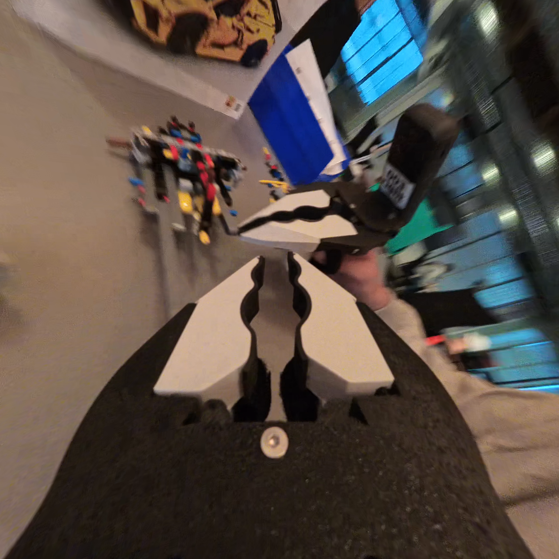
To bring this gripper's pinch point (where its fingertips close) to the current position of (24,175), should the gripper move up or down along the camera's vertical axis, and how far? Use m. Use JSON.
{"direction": "up", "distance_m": 0.046}

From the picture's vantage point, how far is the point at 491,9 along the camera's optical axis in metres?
3.578

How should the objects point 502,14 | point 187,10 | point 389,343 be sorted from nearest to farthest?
point 389,343
point 187,10
point 502,14

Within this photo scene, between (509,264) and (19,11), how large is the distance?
264.61 inches

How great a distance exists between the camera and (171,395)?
0.205 ft

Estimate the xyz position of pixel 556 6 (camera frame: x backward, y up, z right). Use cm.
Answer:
(-216.1, 251.3, 255.6)

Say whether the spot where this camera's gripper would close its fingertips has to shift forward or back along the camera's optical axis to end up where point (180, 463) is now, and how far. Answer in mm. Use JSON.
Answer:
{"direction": "back", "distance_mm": 106}

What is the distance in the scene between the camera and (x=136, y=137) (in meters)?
0.180

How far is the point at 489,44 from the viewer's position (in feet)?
12.320

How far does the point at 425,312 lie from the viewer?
1195mm

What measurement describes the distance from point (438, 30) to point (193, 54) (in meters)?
6.738

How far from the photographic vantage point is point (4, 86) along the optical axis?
14.5 centimetres

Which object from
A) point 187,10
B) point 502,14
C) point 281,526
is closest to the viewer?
point 281,526

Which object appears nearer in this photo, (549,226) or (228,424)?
(228,424)

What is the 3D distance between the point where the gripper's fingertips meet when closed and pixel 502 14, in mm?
6126

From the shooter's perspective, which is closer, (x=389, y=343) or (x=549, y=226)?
(x=389, y=343)

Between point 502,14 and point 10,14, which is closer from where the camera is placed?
point 10,14

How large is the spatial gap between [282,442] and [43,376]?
127 mm

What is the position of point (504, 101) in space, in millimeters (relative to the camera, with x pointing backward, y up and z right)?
(-3882, 2947, 3722)

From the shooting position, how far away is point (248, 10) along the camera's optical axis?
256 millimetres

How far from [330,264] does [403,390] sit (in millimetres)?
177

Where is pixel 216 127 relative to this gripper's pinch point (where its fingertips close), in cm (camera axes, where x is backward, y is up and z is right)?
(-18.0, 20.2, -8.9)

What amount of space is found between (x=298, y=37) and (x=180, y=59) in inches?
44.57

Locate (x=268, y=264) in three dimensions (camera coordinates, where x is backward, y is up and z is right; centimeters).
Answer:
(-30.5, 1.9, -1.4)

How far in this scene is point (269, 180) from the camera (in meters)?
0.405

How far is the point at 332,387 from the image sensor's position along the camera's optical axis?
0.067 metres

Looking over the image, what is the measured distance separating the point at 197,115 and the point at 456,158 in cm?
624.8
